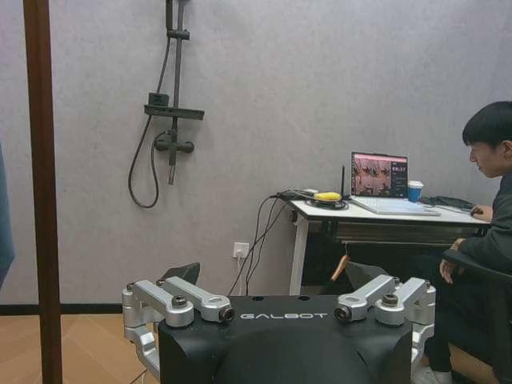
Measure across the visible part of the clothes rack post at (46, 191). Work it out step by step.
Real size ≈ 5.3 cm
Edges: (34, 192), (55, 191)
Size in the image = √((55 - 34)² + (192 - 191)²) = 21 px
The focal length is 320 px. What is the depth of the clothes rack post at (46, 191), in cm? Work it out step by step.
Depth = focal length · real size / size in the image = 320 · 5.3 / 21 = 80.8 cm
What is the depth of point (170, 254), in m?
1.736
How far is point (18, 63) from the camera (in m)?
1.440
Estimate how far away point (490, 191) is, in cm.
189.0
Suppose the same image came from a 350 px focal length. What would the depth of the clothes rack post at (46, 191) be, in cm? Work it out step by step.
Depth = focal length · real size / size in the image = 350 · 5.3 / 21 = 88.3 cm
